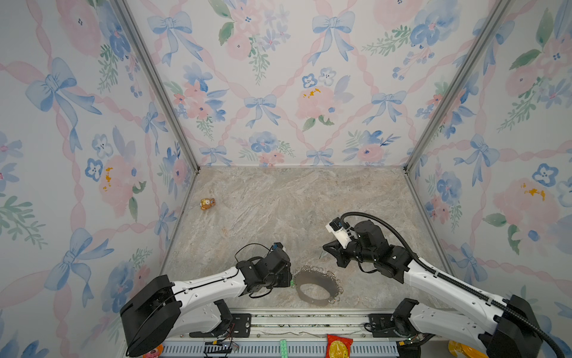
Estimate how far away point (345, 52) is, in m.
0.832
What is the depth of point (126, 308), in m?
0.446
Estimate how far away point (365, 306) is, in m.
0.801
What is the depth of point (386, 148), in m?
1.191
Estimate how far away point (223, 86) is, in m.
0.918
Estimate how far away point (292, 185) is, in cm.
115.6
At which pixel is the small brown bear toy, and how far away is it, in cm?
(205, 203), 103.6 cm
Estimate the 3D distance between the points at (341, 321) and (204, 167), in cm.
99.6
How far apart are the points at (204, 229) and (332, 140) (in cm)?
75.1
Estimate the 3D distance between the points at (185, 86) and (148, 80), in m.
0.130
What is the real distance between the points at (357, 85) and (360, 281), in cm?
78.9
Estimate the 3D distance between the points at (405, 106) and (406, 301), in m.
0.794
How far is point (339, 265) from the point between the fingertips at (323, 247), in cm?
9.7
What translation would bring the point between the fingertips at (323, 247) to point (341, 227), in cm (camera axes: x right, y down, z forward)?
4.2, -8.7, -10.0
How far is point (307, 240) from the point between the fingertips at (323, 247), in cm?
18.5
